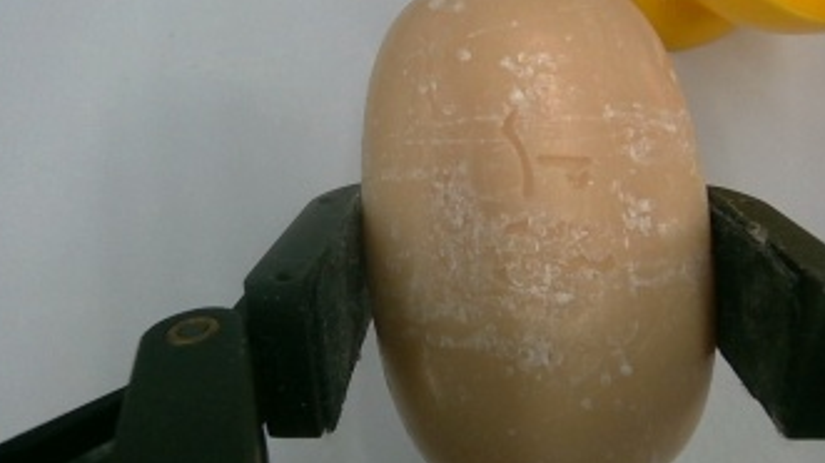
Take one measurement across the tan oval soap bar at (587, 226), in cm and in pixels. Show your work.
Physical size ≈ 5.3 cm
Edges: (366, 245), (707, 217)
Size in the image = √((707 - 366)² + (245 - 217)²) = 342 px
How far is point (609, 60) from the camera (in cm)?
8.0
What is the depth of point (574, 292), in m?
0.073
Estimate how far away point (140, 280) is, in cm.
14.8
